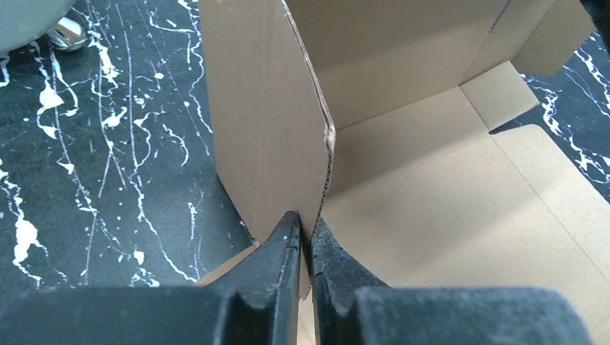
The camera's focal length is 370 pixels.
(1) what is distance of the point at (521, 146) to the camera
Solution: Approximately 35.8 cm.
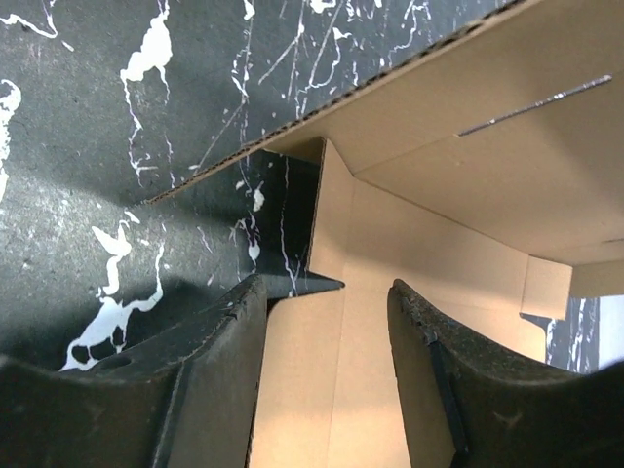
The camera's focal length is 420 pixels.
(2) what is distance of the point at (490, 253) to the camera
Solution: Approximately 33.3 cm.
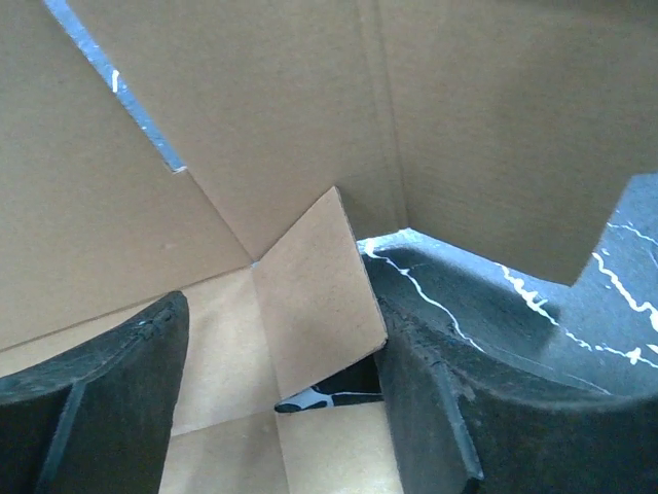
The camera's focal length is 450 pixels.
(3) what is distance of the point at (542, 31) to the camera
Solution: Approximately 8.3 cm.
